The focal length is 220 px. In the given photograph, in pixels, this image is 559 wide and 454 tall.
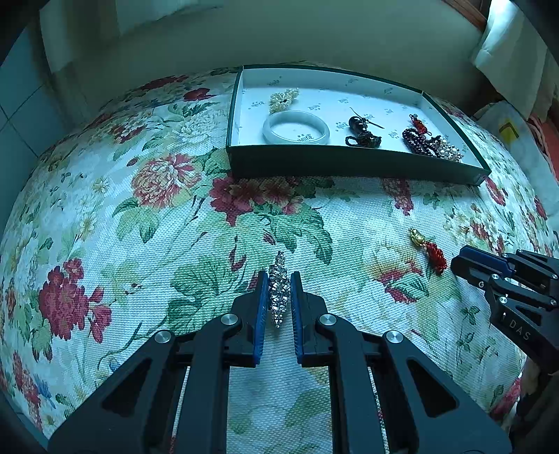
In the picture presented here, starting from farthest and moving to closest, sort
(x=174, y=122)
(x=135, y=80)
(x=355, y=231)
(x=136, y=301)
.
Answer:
(x=135, y=80), (x=174, y=122), (x=355, y=231), (x=136, y=301)

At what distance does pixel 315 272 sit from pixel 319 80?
29.6 cm

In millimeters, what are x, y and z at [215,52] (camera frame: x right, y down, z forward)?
(-146, -396, 360)

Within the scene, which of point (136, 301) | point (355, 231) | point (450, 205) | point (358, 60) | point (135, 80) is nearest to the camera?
point (136, 301)

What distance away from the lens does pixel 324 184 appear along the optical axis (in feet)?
0.590

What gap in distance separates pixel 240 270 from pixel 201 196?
0.072 metres

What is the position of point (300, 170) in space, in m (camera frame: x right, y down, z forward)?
(0.017, -0.046, 0.175)

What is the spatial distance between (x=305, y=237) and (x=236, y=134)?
121mm

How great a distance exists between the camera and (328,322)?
77 mm

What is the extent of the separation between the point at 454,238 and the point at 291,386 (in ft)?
0.633

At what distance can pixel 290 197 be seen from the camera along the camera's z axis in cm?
17.1

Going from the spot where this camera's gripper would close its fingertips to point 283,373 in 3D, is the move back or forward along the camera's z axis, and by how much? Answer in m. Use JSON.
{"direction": "back", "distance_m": 0.024}

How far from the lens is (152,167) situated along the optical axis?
182mm

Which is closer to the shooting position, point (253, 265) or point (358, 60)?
point (253, 265)

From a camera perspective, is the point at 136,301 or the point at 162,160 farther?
the point at 162,160

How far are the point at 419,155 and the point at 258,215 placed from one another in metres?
0.155

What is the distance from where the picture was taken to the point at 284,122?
0.222 m

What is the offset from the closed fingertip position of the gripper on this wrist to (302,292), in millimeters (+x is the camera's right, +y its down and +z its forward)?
(11, -3, -29)

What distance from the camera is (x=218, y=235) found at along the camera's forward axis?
15.0 centimetres

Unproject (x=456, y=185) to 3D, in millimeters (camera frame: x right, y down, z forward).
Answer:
(222, -50, 200)

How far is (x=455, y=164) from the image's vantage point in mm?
167

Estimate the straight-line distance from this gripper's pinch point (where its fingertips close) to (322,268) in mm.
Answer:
32

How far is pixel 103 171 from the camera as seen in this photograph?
181mm

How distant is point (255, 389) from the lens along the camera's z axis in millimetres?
100

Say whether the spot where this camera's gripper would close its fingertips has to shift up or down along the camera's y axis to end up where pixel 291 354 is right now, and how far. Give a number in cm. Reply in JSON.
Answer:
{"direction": "down", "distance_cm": 4.2}

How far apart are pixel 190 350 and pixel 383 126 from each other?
300 mm

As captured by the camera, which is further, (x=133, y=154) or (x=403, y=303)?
(x=133, y=154)
